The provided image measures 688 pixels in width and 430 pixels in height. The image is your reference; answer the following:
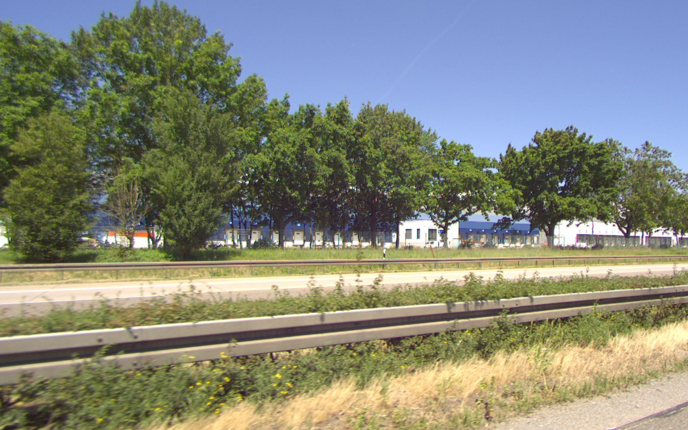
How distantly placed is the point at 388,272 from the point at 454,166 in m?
30.4

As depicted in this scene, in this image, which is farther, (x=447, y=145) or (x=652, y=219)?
(x=652, y=219)

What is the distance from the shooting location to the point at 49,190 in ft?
70.7

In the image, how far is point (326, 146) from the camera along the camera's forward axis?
112ft

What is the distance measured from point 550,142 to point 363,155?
108 feet

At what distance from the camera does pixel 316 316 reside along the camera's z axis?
3.83 m

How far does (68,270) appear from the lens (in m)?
9.50

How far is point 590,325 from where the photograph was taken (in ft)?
17.8

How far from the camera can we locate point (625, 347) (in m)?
5.27

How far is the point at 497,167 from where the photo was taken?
59946mm

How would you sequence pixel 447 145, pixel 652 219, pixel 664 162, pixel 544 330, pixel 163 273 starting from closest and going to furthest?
pixel 544 330 → pixel 163 273 → pixel 447 145 → pixel 664 162 → pixel 652 219

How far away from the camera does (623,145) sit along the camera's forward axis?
66798mm

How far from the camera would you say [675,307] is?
6.82 meters

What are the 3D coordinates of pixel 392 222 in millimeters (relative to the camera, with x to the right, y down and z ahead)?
(6388, 949, 56088)

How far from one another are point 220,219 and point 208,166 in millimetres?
2961

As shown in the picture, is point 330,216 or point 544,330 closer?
point 544,330

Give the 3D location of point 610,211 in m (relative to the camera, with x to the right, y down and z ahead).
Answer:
(41.00, -0.50, 64.50)

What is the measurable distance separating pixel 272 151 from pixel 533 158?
119 feet

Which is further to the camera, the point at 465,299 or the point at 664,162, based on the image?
the point at 664,162

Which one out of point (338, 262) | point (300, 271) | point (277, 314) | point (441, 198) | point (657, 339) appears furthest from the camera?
point (441, 198)

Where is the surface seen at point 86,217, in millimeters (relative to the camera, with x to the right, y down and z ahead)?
(-13215, 142, 23051)

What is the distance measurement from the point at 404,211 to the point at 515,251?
13207 millimetres

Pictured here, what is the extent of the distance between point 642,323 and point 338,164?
100 feet
